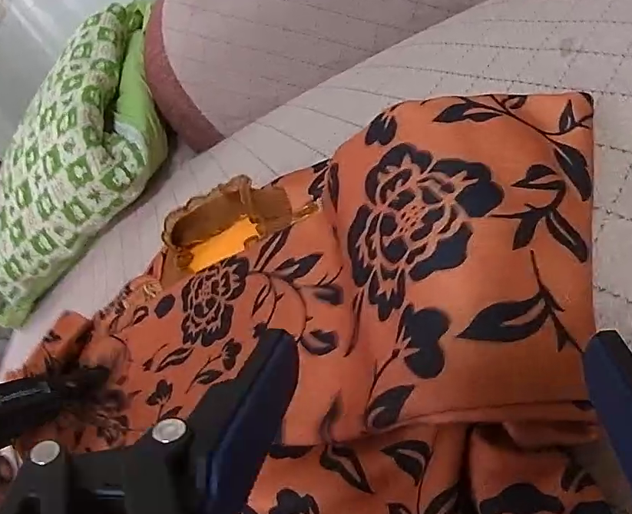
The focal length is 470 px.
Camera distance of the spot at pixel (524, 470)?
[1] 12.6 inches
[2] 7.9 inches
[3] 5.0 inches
[3]
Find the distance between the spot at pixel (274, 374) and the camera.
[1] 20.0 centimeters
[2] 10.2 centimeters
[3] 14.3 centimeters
[2]
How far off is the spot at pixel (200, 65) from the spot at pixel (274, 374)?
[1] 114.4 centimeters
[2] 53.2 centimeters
[2]
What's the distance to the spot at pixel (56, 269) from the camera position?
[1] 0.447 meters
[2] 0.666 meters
[2]
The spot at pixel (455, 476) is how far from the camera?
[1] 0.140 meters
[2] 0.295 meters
[1]
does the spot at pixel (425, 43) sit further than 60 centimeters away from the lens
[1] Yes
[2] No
[2]
